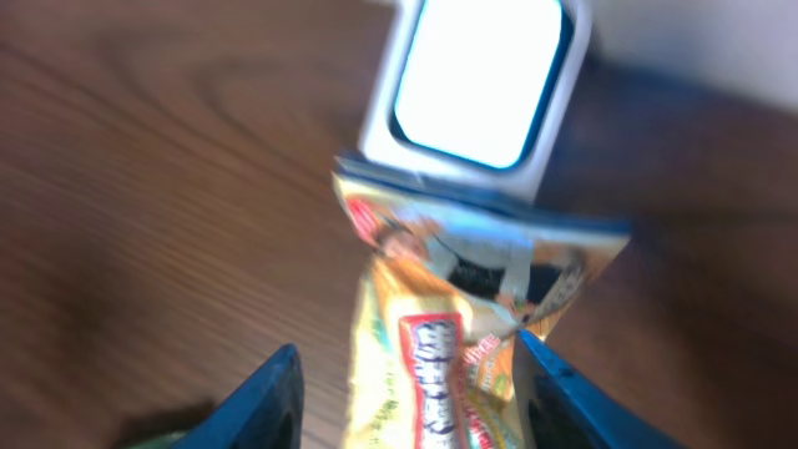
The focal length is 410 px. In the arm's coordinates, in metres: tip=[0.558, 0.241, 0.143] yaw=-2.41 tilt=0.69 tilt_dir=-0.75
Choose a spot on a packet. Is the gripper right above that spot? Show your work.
Packet: at (478, 273)
Where the gripper would land: (407, 354)
Offset right in the picture ≈ 0.028 m
Offset up in the picture ≈ 0.030 m
Picture right, in the arm's axes = (cos(yaw), sin(yaw)) = (cos(-2.41), sin(-2.41)) = (-0.744, -0.668)
Picture up, in the arm's axes = (-sin(yaw), cos(yaw)) = (0.668, -0.744)
Move = offset right · picture right + offset up · picture up = 0.028 · (-0.744, -0.668) + 0.030 · (0.668, -0.744) = (-0.001, -0.041) m
Goal = tip + move = (0.558, 0.241) + (-0.001, -0.041) = (0.557, 0.200) m
Distance to move = √((-0.001)² + (-0.041)²) = 0.041 m
Lined up (within 0.02 m)? 0.041 ≥ 0.02, so no
